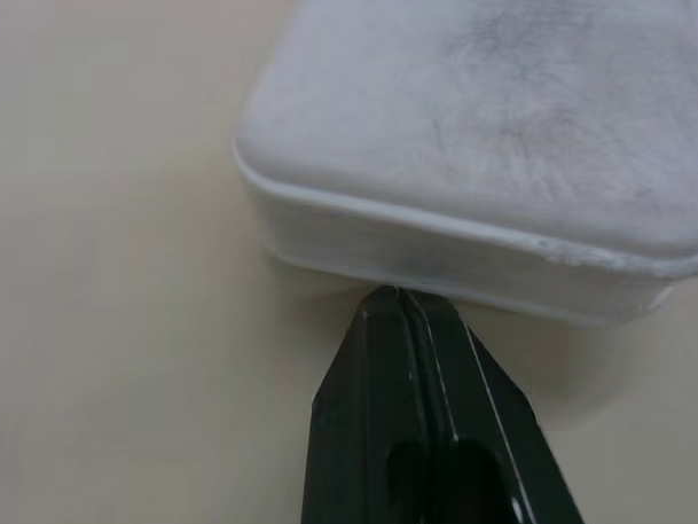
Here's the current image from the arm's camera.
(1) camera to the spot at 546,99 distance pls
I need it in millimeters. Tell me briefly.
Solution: The spot at 546,99 appears at a camera distance of 75 mm.
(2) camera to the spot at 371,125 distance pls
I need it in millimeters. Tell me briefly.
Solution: The spot at 371,125 appears at a camera distance of 73 mm.
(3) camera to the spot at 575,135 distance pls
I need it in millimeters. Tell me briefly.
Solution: The spot at 575,135 appears at a camera distance of 71 mm.
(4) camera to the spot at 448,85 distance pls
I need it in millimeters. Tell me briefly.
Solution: The spot at 448,85 appears at a camera distance of 78 mm.
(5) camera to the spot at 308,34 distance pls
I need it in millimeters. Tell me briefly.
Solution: The spot at 308,34 appears at a camera distance of 86 mm.
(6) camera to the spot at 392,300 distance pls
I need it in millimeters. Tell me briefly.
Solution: The spot at 392,300 appears at a camera distance of 75 mm.
